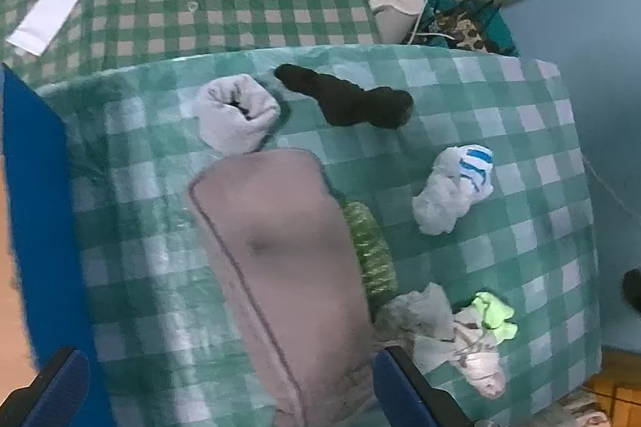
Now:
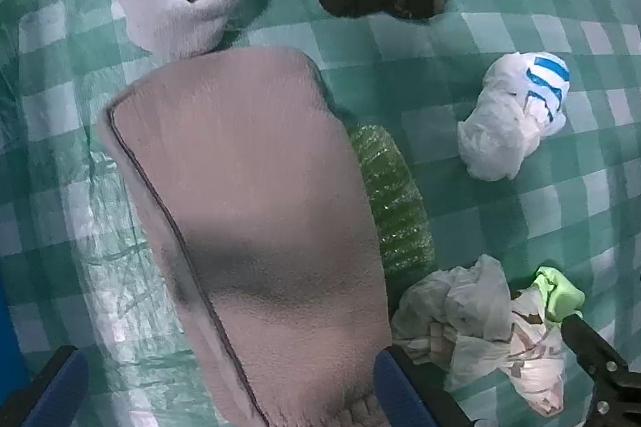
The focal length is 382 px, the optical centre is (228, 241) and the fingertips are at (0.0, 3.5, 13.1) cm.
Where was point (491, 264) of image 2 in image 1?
[436, 288]
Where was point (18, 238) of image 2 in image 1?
[105, 273]
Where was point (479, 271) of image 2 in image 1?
[428, 293]
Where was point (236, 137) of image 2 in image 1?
[276, 211]
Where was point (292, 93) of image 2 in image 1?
[307, 181]
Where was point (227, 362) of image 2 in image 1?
[272, 349]
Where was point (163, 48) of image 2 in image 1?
[229, 149]
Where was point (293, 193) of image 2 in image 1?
[311, 246]
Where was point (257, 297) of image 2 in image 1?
[291, 308]
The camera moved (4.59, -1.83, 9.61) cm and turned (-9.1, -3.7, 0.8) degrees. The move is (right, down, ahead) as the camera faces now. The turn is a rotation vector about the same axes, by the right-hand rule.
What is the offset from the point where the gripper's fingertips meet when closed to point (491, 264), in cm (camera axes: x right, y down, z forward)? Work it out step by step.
In image 1: (436, 288)
Lens distortion: too large to triangulate
Estimated depth ≈ 15.6 cm
Right of the camera ≈ 13.0 cm
Down from the camera ≈ 1.1 cm
From the fingertips = (right, down, depth) − fingertips = (13.0, 1.1, 15.6) − (0.0, 3.5, 13.1) = (13.0, -2.4, 2.5) cm
Between the fingers? no
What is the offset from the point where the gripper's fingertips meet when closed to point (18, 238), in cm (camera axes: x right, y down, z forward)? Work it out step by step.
In image 1: (105, 273)
Lens distortion: too large to triangulate
Estimated depth ≈ 20.1 cm
Right of the camera ≈ -12.4 cm
Down from the camera ≈ -0.2 cm
From the fingertips = (right, down, depth) − fingertips = (-12.4, -0.2, 20.1) − (0.0, 3.5, 13.1) = (-12.4, -3.7, 7.0) cm
Between the fingers? no
